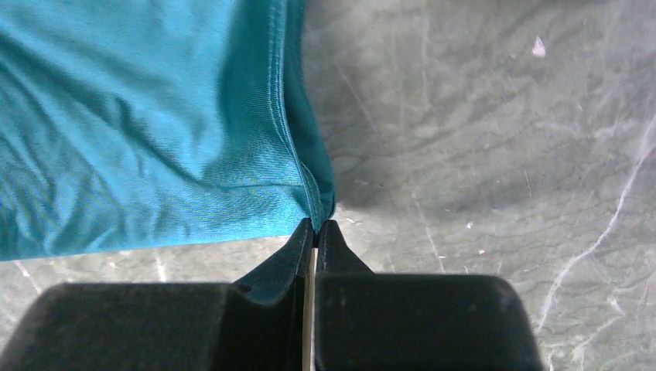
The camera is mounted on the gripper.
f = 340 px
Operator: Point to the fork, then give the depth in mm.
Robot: I can't answer that: there isn't a fork in the photo.
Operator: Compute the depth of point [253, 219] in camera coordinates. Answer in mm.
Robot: 177 millimeters.
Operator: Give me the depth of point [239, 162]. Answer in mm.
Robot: 165 millimeters.
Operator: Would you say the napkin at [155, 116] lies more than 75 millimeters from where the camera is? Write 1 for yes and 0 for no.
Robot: 1
